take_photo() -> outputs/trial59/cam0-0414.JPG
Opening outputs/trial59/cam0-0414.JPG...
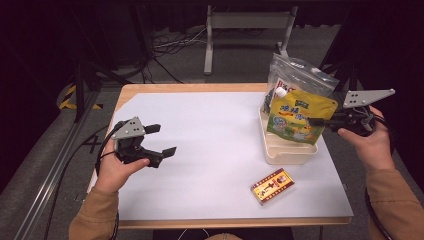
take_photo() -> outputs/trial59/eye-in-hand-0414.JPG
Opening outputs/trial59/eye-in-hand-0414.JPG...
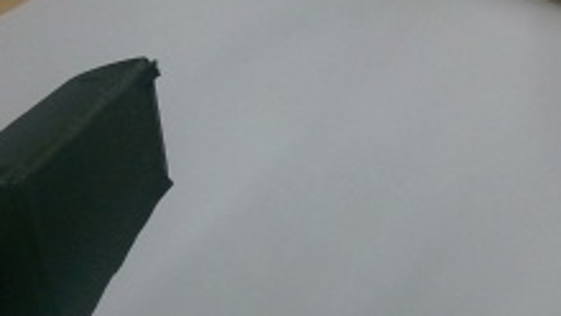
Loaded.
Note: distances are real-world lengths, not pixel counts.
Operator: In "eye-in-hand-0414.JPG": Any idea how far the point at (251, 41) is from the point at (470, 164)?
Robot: 6.6 in
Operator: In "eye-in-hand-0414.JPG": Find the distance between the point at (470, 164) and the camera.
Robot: 11.5 in
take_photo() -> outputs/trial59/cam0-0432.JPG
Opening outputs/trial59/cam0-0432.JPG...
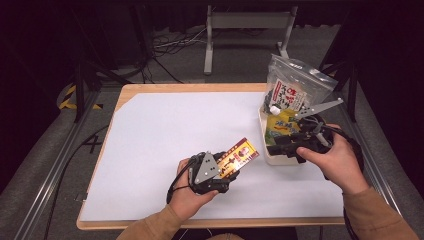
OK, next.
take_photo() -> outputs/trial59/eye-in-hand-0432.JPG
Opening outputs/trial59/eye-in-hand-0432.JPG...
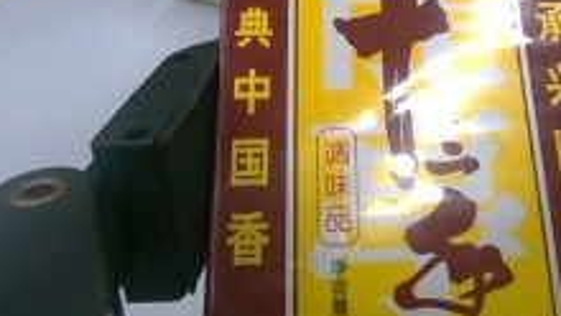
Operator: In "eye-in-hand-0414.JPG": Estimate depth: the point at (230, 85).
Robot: 13.6 in
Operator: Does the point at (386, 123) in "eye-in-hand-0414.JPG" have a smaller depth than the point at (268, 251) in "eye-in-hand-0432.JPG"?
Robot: nope
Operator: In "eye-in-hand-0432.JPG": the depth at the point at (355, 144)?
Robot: 2.9 in
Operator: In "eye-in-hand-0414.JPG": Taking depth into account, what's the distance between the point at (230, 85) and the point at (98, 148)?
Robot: 10.7 in
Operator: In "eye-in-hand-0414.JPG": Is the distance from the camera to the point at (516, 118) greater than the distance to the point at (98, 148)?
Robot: yep
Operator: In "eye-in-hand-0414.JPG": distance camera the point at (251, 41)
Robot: 14.6 in
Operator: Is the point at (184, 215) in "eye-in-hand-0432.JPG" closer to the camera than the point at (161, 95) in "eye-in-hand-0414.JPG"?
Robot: yep
